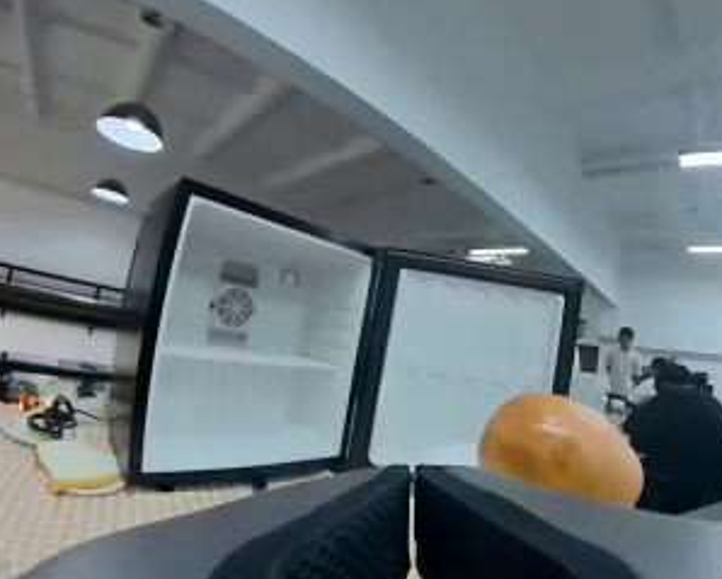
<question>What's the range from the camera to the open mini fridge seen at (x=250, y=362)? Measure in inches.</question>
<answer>26.6 in</answer>
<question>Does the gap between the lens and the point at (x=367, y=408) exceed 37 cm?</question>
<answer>Yes</answer>
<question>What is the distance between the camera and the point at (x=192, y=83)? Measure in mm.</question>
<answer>3413 mm</answer>
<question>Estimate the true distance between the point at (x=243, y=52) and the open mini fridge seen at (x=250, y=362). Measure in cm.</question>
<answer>154.3 cm</answer>
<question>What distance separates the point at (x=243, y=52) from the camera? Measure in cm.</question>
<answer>152.3 cm</answer>
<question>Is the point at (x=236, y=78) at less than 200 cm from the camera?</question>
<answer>No</answer>
